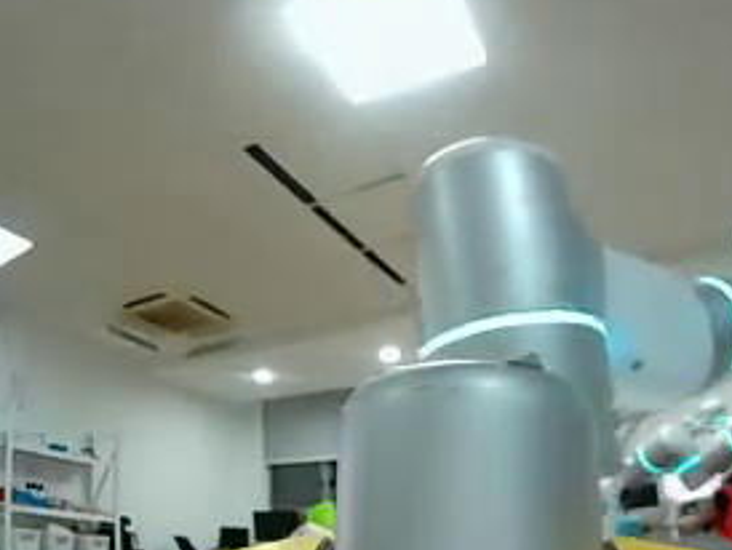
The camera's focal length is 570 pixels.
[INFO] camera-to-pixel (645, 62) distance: 2.06 metres.
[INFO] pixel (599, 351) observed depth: 0.26 metres.
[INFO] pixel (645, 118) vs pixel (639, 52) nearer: Pixel (639, 52).
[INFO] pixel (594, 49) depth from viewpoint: 2.03 metres.
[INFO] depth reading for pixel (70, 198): 2.92 metres.
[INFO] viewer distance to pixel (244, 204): 3.04 metres.
